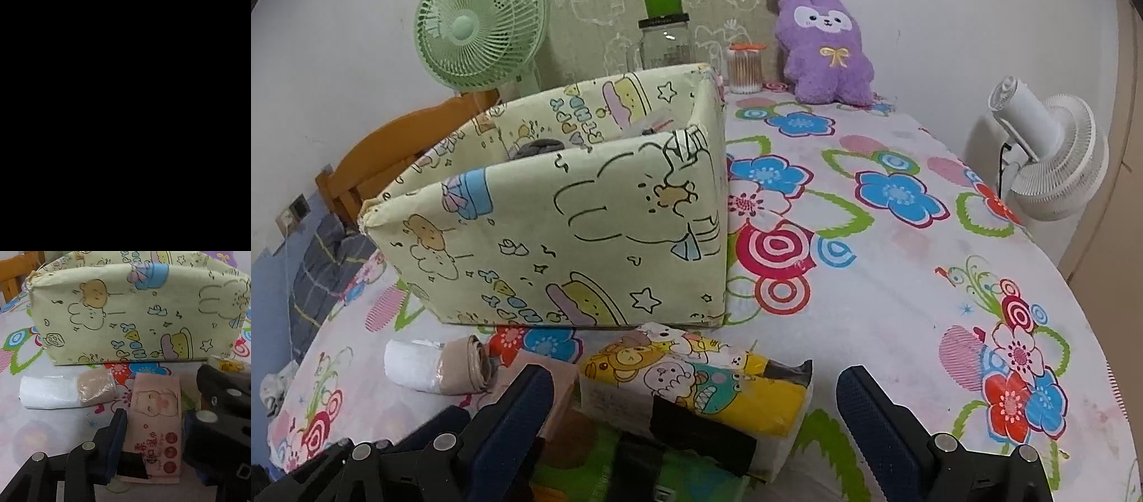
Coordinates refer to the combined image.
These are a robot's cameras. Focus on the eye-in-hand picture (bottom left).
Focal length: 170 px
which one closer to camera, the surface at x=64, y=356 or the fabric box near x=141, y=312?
the fabric box near x=141, y=312
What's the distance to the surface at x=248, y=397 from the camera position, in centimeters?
5.9 centimeters
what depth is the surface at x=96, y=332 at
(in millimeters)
144 millimeters
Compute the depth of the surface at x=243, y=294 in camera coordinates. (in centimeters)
10.8 centimeters
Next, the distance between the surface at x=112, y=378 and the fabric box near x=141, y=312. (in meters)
0.057 meters
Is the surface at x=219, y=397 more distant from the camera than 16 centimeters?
no
